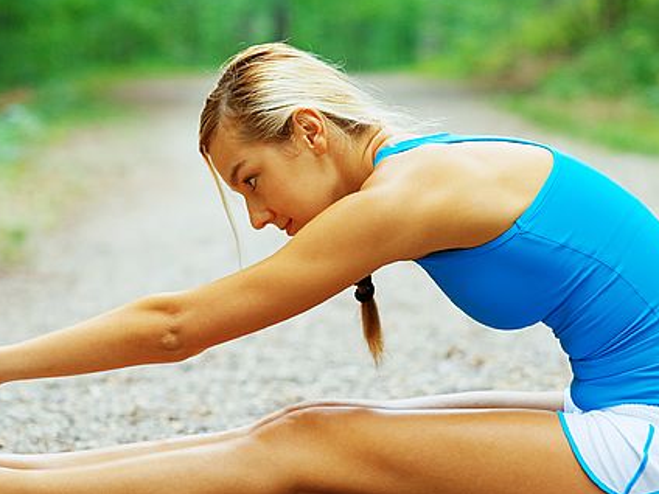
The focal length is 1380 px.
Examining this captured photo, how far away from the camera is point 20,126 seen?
16793 mm

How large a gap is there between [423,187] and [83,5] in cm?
1953

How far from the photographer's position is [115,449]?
3292 mm

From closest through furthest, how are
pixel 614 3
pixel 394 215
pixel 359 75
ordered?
pixel 394 215 → pixel 614 3 → pixel 359 75

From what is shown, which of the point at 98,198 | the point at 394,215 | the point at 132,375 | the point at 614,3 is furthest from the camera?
the point at 614,3

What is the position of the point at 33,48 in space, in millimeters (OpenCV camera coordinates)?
(-4507, -3009, 21104)

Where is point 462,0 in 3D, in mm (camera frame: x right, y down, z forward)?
(3327, -6165, 35276)

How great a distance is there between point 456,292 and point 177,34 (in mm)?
39928

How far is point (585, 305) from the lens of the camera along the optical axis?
3.04 metres

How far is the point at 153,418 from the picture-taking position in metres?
5.01

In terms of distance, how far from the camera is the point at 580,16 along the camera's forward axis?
83.6 ft

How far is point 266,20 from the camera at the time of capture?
4727cm

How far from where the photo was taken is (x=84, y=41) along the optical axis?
1066 inches

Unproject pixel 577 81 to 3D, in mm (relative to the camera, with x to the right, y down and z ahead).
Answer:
(3807, -2533, 21570)

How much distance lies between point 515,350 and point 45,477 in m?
3.31

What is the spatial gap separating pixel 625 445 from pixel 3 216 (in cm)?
841

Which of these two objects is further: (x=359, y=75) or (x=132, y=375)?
(x=359, y=75)

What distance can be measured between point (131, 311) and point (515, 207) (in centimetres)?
87

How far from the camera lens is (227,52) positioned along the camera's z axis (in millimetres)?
45703

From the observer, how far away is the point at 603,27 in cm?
2400

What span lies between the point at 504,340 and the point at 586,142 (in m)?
9.87

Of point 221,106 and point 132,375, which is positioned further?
point 132,375

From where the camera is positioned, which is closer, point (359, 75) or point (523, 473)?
point (523, 473)
